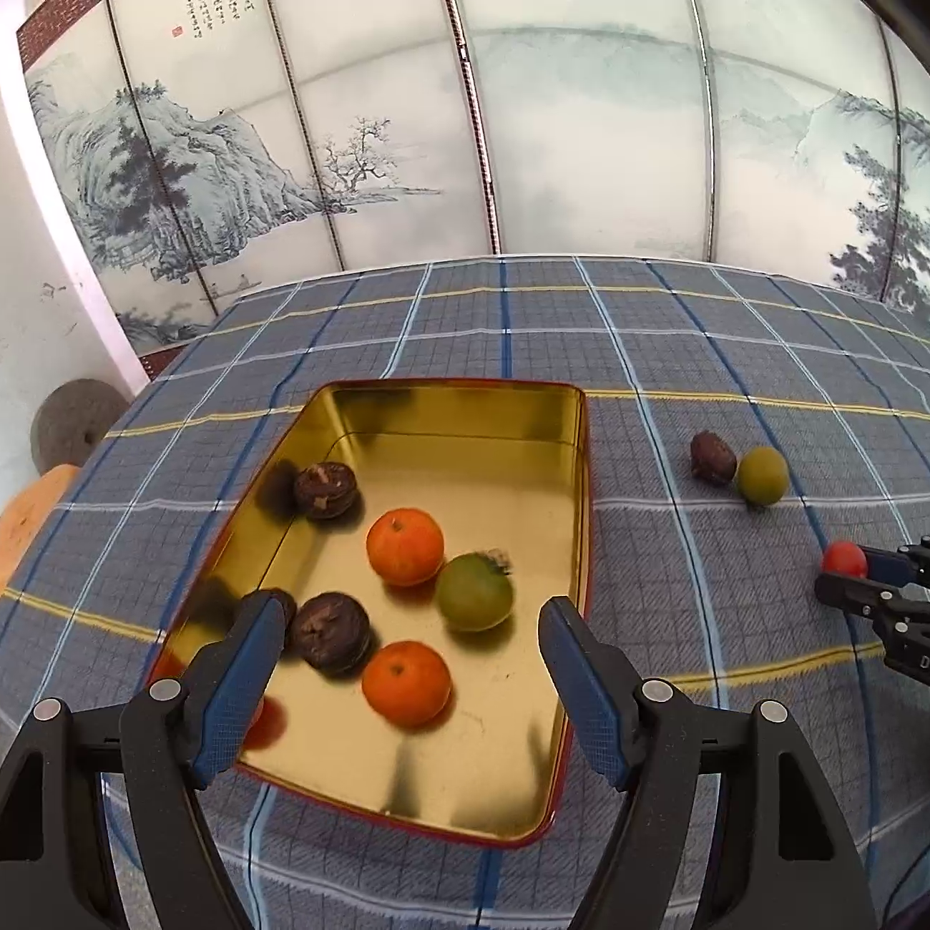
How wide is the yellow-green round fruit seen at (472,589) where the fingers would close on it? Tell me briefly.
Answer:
Approximately 3 cm.
